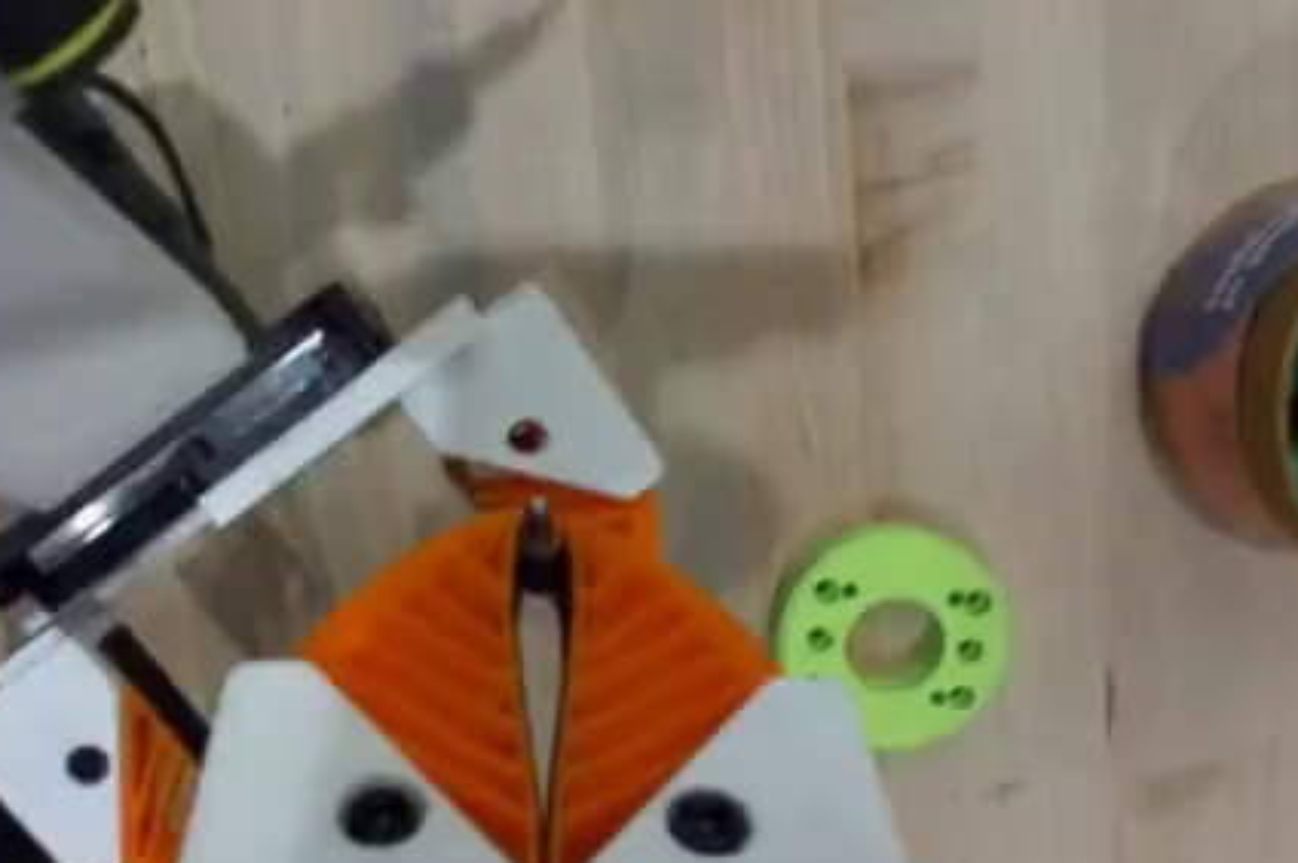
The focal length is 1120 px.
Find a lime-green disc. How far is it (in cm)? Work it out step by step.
Location: (883, 564)
Endpoints: (814, 557), (983, 702)
Size in pixels = √((983 - 814)² + (702 - 557)²) = 223 px
True size ≈ 8.8 cm
Distance = focal length × true size / size in pixels = 1120 × 8.8 / 223 = 44.2 cm
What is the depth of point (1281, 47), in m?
0.402
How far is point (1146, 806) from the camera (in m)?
0.459
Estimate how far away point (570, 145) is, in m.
0.421
